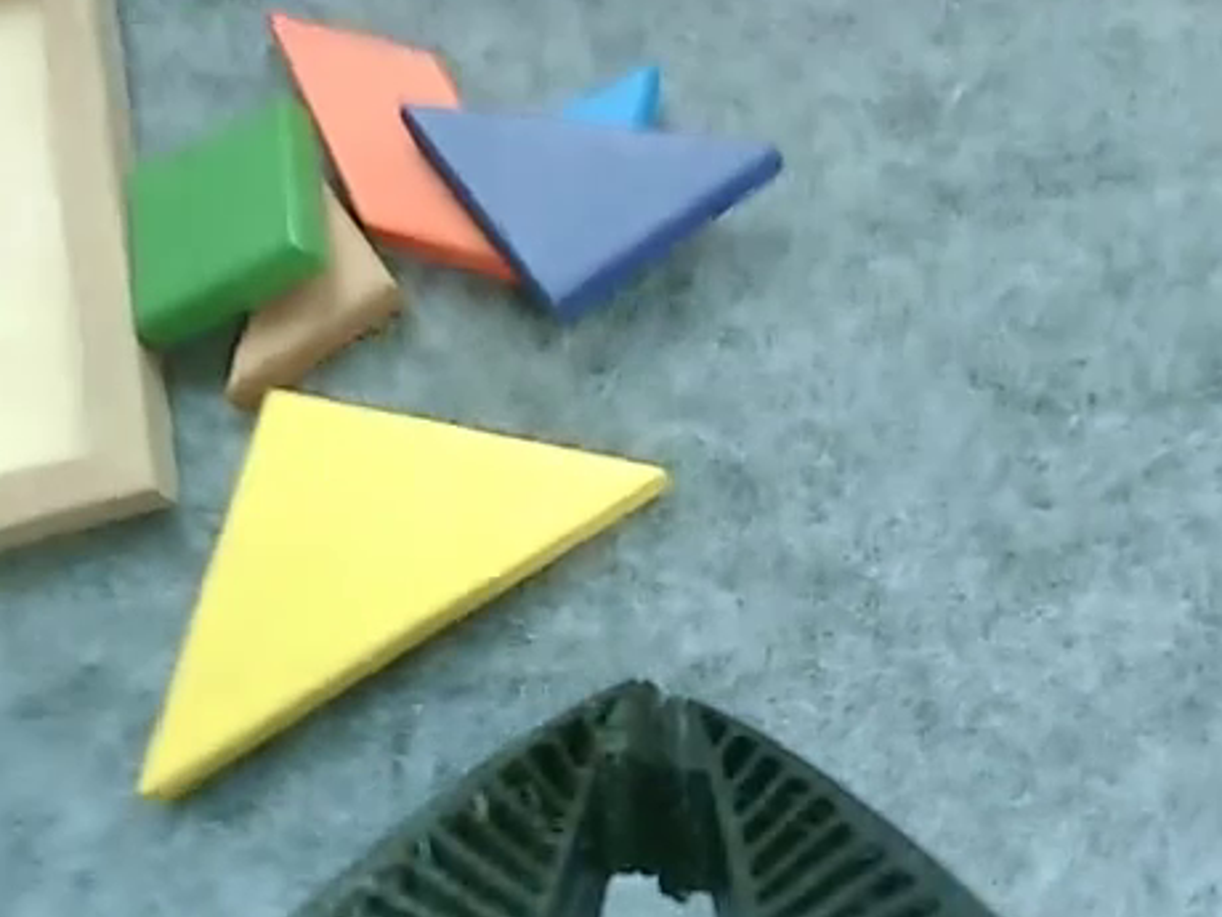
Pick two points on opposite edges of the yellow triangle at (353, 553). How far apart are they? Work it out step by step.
True size ~ 4.8 cm
Opposite edges: (261, 406), (412, 647)
Size in the image = sqrt((412 - 261)**2 + (647 - 406)**2) = 284 px
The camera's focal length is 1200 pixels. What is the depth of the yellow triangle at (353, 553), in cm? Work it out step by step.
Distance from the camera = focal length * true size / size in the image = 1200 * 4.8 / 284 = 20.3 cm
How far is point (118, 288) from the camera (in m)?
0.206
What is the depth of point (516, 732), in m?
0.195
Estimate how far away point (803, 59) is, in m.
0.228
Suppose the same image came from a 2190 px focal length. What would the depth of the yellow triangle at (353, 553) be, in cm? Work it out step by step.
Distance from the camera = focal length * true size / size in the image = 2190 * 4.8 / 284 = 37.0 cm
